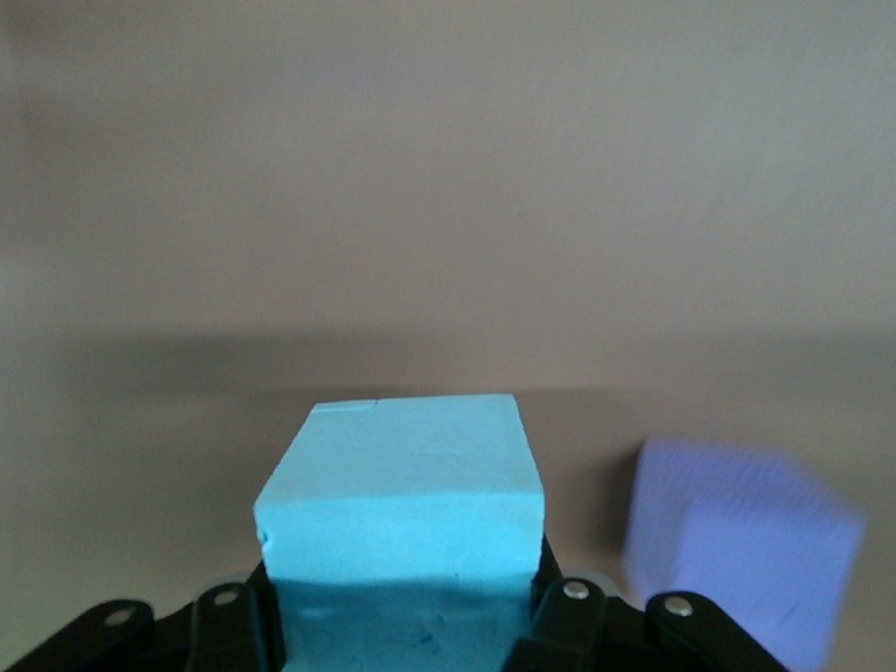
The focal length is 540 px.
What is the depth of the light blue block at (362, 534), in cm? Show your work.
Real size ≈ 6.1 cm
Endpoints: (259, 536), (542, 531)
Size in pixels = sqrt((542 - 259)^2 + (536 - 531)^2) = 283 px
Distance from the camera = focal length * real size / size in pixels = 540 * 6.1 / 283 = 11.6 cm
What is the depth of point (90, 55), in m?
0.24
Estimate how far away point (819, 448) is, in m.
0.23
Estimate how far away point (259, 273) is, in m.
0.25
